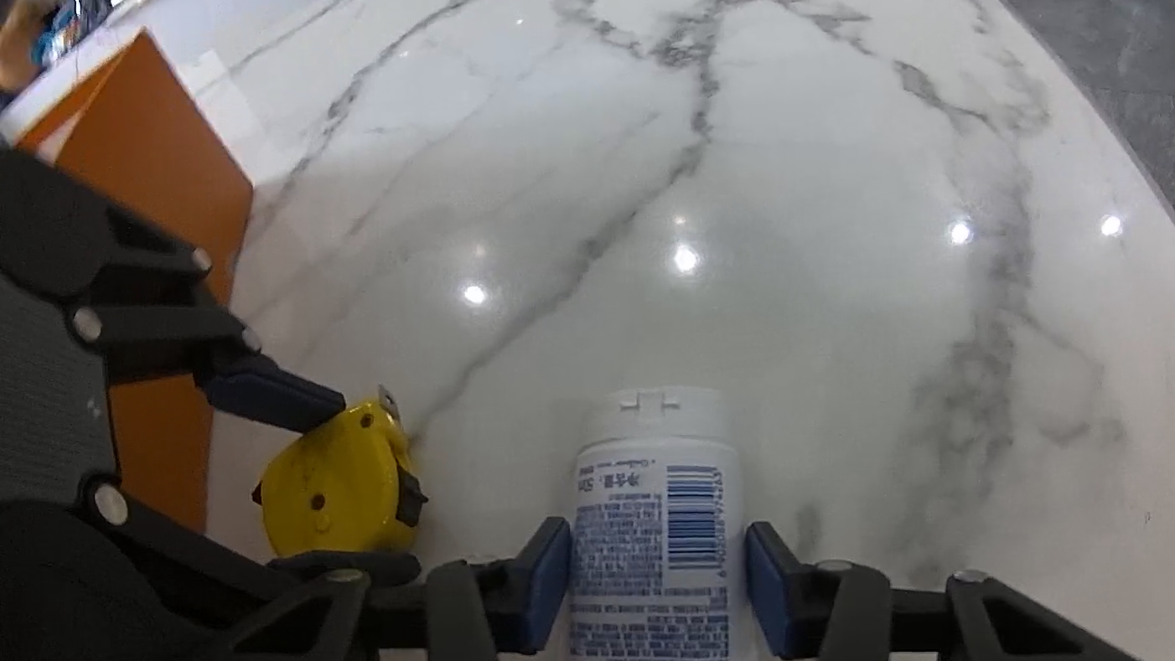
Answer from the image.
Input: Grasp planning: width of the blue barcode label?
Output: 0.5 inches
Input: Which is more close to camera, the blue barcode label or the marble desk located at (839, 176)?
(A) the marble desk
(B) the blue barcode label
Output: (B) the blue barcode label
